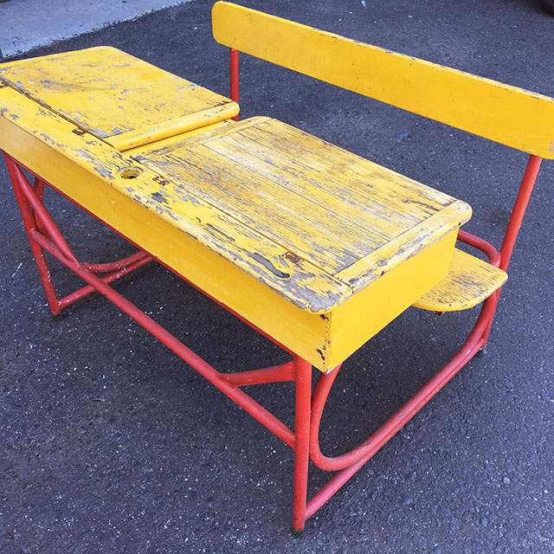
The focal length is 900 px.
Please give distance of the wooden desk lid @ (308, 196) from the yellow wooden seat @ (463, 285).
roughly 0.43 metres
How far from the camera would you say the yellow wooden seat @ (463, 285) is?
roughly 1.80 metres
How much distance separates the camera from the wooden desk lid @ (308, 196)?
roughly 1.55 metres
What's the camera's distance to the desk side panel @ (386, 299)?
roughly 1.47 metres
